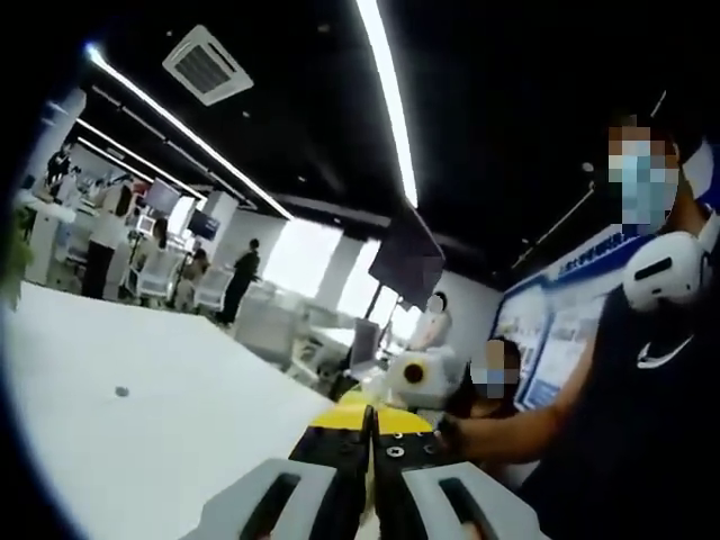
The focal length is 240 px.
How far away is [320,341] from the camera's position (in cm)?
234.6

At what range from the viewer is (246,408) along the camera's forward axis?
21.41 inches

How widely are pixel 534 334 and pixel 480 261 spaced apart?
6.883 feet

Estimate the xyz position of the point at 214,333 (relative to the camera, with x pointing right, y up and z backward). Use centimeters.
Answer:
(-74.5, -18.7, -93.8)

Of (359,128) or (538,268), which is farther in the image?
(538,268)

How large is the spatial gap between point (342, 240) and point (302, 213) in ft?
4.097

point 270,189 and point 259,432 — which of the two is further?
point 270,189

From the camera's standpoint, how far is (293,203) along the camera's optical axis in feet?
14.506

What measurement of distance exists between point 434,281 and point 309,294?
414.1cm

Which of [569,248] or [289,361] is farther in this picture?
[569,248]

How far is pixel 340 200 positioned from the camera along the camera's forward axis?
13.374 feet

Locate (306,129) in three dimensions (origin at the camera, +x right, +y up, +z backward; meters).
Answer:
(-0.813, 2.040, -2.366)

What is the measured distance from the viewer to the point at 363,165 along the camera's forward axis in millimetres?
2869

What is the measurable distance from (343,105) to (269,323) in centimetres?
219.9

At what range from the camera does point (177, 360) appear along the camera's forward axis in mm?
546

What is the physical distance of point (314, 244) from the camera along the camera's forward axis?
536.5 cm

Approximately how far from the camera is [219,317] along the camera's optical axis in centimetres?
297.2
